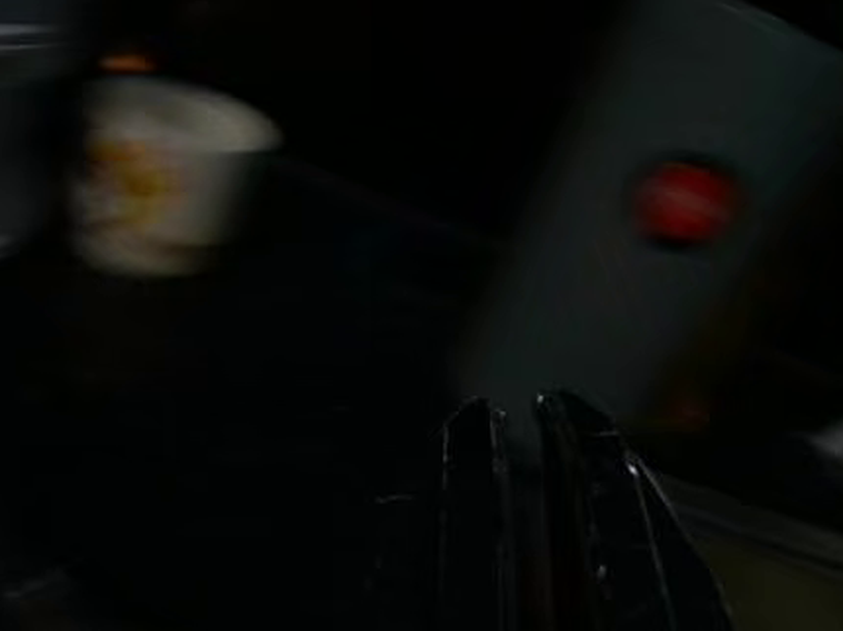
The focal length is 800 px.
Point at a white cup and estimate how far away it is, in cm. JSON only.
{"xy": [173, 145], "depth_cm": 40.4}
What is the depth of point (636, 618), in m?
0.069
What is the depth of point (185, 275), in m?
0.426
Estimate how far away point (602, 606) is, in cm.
6.9
